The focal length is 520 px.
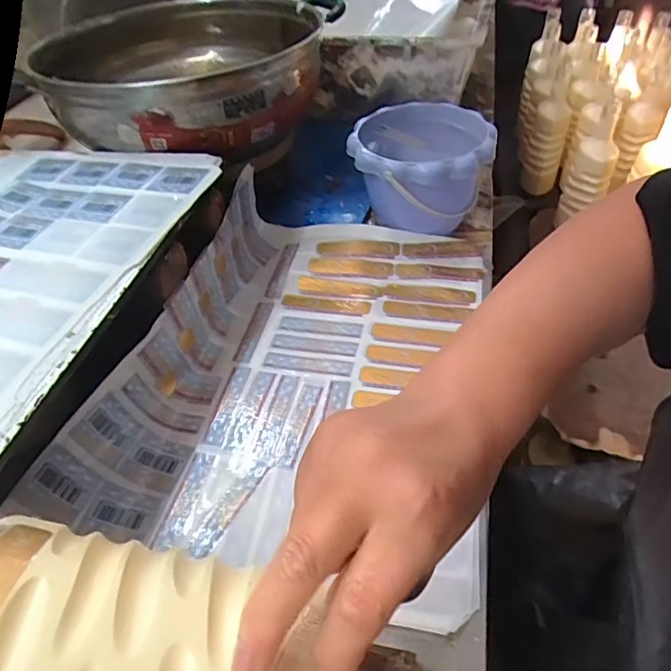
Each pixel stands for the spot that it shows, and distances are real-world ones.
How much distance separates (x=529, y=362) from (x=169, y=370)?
30.7 cm

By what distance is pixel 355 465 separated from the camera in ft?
0.683

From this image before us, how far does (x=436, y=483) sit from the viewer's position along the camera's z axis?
0.205 m

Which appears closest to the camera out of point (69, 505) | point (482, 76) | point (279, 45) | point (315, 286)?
point (69, 505)

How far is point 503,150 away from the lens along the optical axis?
1.219 metres

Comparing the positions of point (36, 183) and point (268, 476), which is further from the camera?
point (36, 183)

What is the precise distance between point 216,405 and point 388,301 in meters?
0.199

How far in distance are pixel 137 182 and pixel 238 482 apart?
0.938 feet

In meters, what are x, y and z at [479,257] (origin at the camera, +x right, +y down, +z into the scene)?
(0.160, -0.087, 0.575)

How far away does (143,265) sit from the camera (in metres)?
0.400

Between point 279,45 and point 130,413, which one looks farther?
point 279,45

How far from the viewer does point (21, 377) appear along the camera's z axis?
1.092 feet

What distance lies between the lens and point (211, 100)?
1.612 ft

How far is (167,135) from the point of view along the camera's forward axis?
504 mm

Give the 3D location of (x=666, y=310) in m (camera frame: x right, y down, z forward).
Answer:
(0.203, -0.015, 0.317)

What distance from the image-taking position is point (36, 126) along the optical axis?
2.295 feet

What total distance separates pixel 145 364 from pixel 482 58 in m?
0.891

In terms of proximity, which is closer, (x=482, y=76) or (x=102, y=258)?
(x=102, y=258)

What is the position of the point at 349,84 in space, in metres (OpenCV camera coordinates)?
(0.021, -0.375, 0.763)

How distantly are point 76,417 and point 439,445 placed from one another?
0.291 metres

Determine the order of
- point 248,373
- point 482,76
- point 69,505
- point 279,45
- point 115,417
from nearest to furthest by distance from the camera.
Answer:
point 69,505 → point 115,417 → point 248,373 → point 279,45 → point 482,76

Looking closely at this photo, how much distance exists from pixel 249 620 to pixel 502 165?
1251mm

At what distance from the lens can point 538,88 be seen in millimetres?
1189
